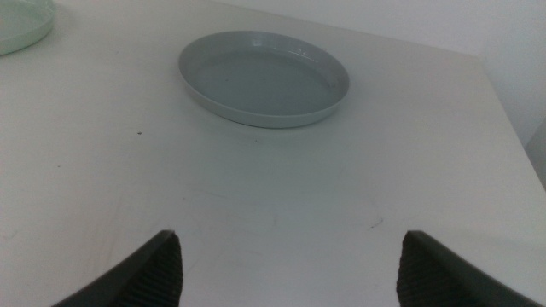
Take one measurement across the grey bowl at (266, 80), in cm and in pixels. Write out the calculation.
Real size ≈ 17.9 cm
Edges: (179, 65), (345, 93)
Size in the image = √((345 − 179)² + (93 − 65)²) = 168 px
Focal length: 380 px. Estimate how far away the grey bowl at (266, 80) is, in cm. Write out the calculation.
Depth = focal length × real size / size in the image = 380 × 17.9 / 168 = 40.5 cm
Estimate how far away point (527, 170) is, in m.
0.366
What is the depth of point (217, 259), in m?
0.247
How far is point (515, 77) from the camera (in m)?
0.581
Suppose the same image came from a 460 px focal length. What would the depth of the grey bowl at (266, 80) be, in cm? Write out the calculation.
Depth = focal length × real size / size in the image = 460 × 17.9 / 168 = 49.0 cm
